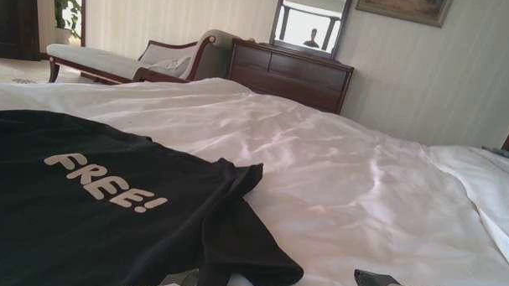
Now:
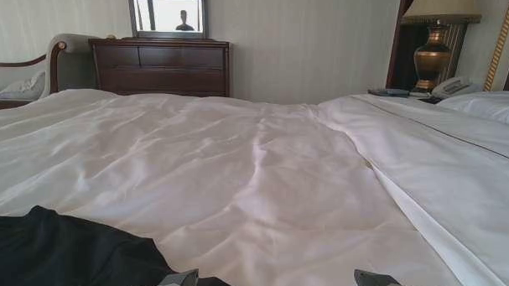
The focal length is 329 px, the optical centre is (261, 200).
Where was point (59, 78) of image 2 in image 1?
[200, 65]
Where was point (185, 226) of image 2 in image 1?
[323, 205]
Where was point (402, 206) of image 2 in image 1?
[502, 247]
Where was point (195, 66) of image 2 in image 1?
[316, 82]
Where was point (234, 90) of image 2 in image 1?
[344, 112]
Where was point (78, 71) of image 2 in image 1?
[215, 62]
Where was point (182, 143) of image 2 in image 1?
[314, 145]
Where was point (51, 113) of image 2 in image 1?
[209, 94]
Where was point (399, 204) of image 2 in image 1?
[500, 245]
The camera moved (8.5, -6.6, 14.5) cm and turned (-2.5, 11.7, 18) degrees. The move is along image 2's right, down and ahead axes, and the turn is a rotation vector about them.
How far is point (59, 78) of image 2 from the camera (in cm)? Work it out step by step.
In image 1: (200, 65)
Lens distortion: small
Corrected for the turn = (200, 65) rotated by (2.5, -11.7, -18) degrees = (80, 76)
Parallax in x = 80 − 59 = 21 px
Pixels from centre = 80 − 261 = -181 px
Depth = (focal length × move right − pixels from centre × move ahead) ÷ parallax = (329 × 8.5 − (-181) × 14.5) ÷ 21 = (2796.5 − (-2624.5)) ÷ 21 = 5421 ÷ 21 = 258.1 cm
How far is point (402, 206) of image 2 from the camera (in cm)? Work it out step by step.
In image 1: (502, 247)
Lens distortion: small
Corrected for the turn = (502, 247) rotated by (2.5, -11.7, -18) degrees = (412, 170)
Parallax in y = 170 − 206 = -36 px
Pixels from centre = 170 − 200 = -30 px
Depth = (focal length × move down − pixels from centre × move ahead) ÷ parallax = (329 × (-6.6) − (-30) × 14.5) ÷ (-36) = (-2171.4 − (-435)) ÷ (-36) = -1736.4 ÷ (-36) = 48.2 cm
